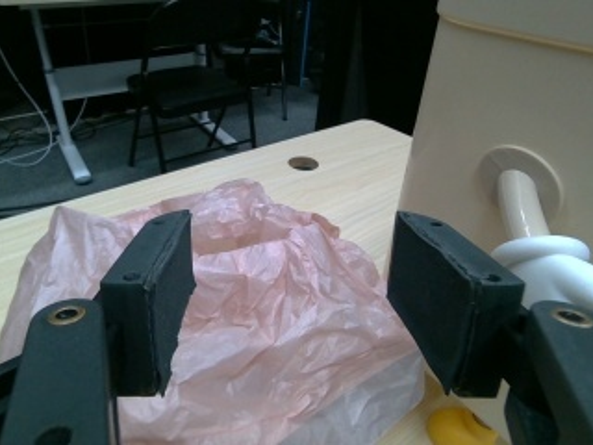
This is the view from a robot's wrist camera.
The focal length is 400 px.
(1) quick check: the crumpled pink bag at column 256, row 306 or the white knobbed peg at column 545, row 251 closer to cam?
Solution: the white knobbed peg
(2) quick check: the cream bin at column 543, row 102 or pixel column 99, row 65 closer to cam?
Solution: the cream bin at column 543, row 102
(3) quick check: pixel column 217, row 141 or pixel column 479, row 329 closer to cam?
Solution: pixel column 479, row 329
(4) quick check: pixel column 54, row 169 or pixel column 204, row 123 closer to cam?
Solution: pixel column 54, row 169
(5) quick check: pixel column 165, row 152 or pixel column 256, row 423 closer to cam?
Solution: pixel column 256, row 423
(6) Kindly provide the distance between the crumpled pink bag at column 256, row 306 and the cream bin at column 543, row 102.
Solution: 5.7 inches
